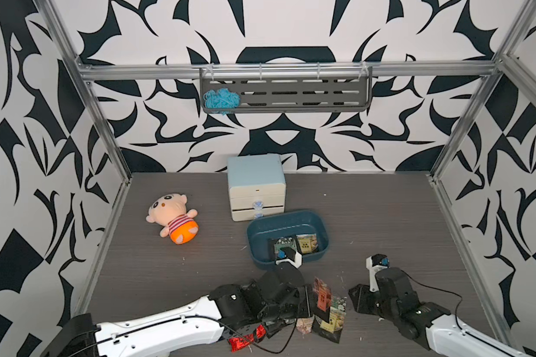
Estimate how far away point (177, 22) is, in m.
0.855
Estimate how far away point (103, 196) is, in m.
1.129
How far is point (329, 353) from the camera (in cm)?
83.4
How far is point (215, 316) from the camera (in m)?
0.520
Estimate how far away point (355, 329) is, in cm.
86.9
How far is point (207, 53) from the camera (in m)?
0.917
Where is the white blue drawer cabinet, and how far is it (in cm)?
(257, 183), 98.6 cm
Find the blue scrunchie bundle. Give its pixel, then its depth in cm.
(224, 97), 92.5 cm
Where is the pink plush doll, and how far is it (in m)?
(171, 211), 1.020 m
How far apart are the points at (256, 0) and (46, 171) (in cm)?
68.3
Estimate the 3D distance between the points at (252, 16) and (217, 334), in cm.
76.4
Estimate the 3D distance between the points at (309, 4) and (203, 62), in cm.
32.3
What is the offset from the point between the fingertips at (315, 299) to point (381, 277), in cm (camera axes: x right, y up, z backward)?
13.0, 6.4, 5.7
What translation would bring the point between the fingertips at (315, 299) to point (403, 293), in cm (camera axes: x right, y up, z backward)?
16.8, 3.5, 7.7
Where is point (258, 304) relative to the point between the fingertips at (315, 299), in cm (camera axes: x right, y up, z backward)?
-12.6, 4.2, 18.1
